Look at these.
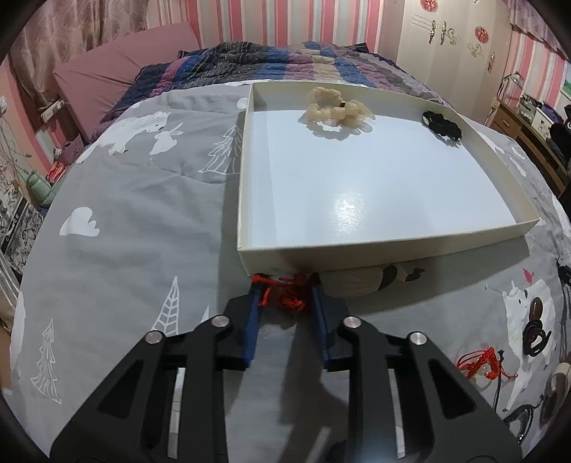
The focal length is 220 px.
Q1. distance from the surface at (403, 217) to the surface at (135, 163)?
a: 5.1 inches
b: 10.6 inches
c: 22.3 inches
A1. b

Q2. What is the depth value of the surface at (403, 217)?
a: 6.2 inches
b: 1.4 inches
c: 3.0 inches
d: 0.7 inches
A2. a

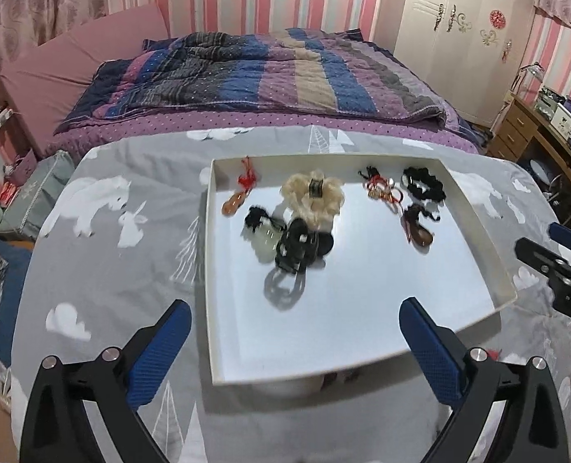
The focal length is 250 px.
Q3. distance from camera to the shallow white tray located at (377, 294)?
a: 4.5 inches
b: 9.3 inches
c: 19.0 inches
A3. b

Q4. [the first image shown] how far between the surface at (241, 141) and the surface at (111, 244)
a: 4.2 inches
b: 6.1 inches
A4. b

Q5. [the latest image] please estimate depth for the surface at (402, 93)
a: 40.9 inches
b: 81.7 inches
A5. a

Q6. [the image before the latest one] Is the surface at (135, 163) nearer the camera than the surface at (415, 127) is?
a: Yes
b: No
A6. a

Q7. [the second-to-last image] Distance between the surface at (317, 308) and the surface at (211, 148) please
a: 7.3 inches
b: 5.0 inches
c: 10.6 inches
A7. a

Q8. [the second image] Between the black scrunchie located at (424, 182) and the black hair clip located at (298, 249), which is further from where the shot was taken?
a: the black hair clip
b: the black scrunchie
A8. b

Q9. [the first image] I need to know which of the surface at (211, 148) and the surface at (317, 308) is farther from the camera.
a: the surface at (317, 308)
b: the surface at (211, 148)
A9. b

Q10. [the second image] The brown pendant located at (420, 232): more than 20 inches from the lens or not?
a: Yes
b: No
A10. b

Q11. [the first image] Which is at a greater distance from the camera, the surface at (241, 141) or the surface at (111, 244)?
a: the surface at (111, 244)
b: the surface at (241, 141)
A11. b

